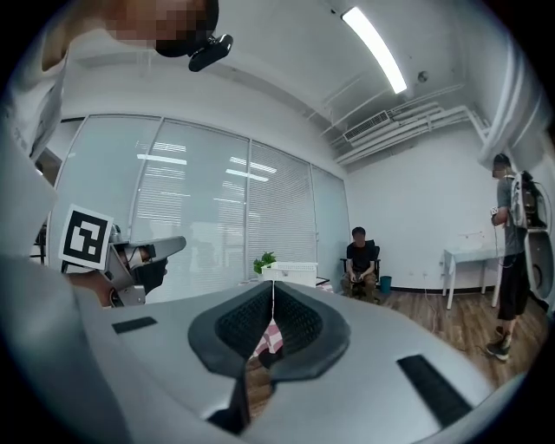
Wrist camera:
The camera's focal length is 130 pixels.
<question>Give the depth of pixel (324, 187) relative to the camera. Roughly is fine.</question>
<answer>2.2 meters.</answer>
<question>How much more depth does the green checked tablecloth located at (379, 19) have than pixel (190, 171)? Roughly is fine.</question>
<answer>No green checked tablecloth in this image.</answer>
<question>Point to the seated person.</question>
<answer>(358, 258)</answer>
